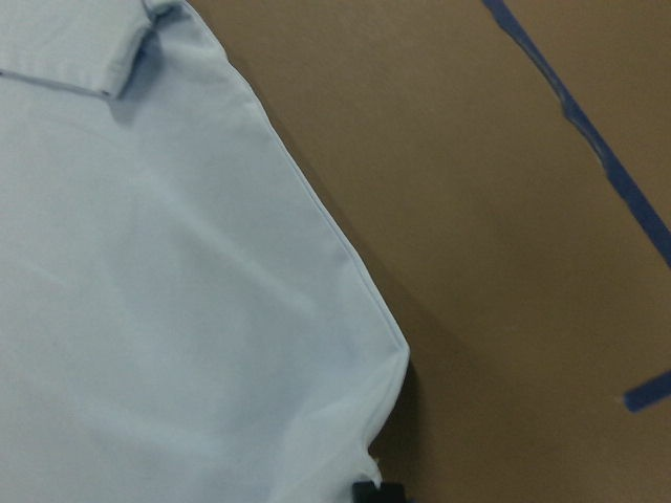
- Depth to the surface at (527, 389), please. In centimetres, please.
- 25.0 centimetres from the camera.
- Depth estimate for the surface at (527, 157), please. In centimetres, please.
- That's 26.7 centimetres.
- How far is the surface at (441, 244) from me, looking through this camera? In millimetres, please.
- It's roughly 270 millimetres from the lens.
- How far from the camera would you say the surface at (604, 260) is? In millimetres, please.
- Estimated at 251 millimetres.
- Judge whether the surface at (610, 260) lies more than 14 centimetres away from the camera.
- Yep
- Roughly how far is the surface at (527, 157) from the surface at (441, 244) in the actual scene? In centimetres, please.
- Just about 6.7 centimetres.
